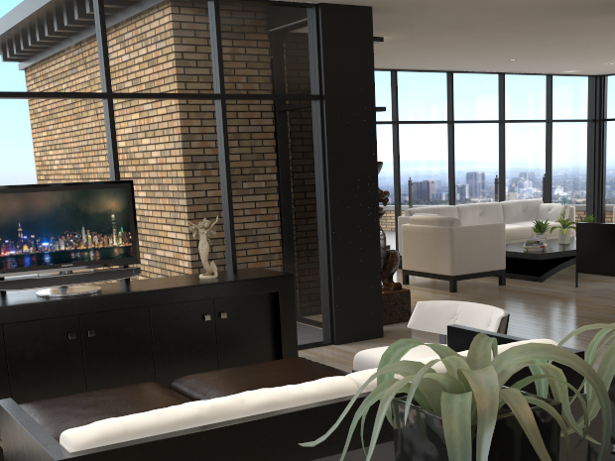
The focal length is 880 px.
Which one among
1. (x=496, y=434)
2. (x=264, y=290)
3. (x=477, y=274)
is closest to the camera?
(x=496, y=434)

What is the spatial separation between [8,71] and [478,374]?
5705 mm

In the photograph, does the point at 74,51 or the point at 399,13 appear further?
the point at 399,13

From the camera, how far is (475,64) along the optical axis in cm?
1214

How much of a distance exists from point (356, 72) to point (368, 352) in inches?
120

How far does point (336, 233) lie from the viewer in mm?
7301

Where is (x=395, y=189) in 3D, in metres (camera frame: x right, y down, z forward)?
(1.25, -0.57, 12.52)

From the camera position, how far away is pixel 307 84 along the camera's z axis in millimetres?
7225

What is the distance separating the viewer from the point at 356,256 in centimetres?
740

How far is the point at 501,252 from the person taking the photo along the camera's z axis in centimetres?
1029

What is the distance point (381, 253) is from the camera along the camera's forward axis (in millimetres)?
8226

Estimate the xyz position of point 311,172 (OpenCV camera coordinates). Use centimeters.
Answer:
(4, -47, 728)

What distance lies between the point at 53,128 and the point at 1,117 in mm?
334

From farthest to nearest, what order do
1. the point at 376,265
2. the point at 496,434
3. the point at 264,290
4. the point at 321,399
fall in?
the point at 376,265, the point at 264,290, the point at 321,399, the point at 496,434

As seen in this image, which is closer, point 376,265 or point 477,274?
point 376,265

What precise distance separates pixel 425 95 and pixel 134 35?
684 centimetres

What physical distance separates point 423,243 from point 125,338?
527 cm

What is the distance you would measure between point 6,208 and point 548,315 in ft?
16.3

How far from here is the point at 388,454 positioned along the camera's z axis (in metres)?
1.30

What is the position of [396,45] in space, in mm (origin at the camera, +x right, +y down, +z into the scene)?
(975, -1995, 9830)

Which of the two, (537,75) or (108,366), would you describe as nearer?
(108,366)

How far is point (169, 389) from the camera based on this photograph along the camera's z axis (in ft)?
14.1

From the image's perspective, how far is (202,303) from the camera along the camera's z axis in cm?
608
